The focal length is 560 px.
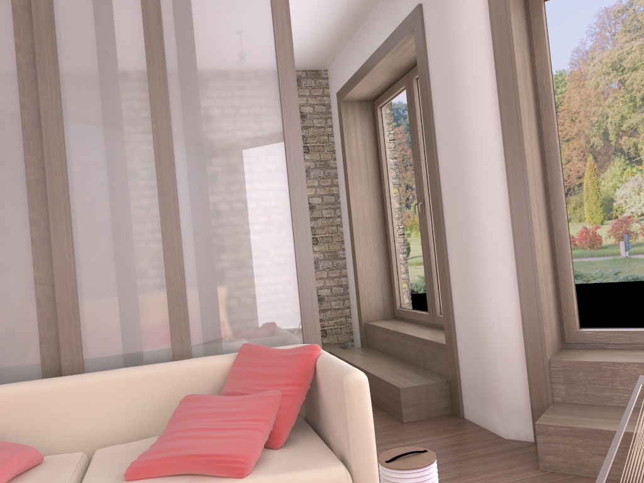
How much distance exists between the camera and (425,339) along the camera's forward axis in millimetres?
4310

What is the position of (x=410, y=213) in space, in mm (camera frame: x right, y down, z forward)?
(822, -260, 5187)

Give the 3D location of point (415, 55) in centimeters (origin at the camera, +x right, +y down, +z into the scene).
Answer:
(77, -153, 458)

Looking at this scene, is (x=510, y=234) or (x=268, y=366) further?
(x=510, y=234)

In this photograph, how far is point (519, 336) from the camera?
10.7ft

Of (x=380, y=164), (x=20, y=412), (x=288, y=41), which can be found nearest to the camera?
(x=20, y=412)

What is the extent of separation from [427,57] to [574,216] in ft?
4.80

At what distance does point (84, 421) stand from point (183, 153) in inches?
54.9

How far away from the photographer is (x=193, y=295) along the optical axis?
294cm

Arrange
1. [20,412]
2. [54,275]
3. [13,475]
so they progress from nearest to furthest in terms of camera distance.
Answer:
[13,475], [20,412], [54,275]

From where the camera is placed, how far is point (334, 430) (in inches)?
88.4

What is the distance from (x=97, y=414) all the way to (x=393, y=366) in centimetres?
259

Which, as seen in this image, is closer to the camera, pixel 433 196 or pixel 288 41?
pixel 288 41

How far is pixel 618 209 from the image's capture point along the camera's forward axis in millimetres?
3278

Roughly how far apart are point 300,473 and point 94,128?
2.01 metres

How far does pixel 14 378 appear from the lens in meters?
2.78

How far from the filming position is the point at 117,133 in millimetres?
2927

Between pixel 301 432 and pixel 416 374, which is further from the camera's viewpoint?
pixel 416 374

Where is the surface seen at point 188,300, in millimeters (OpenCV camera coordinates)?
(-699, 309, 2929)

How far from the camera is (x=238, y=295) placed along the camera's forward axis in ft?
9.83

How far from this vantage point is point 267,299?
3.04 meters

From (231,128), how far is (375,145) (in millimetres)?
2991

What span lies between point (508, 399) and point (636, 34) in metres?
2.24
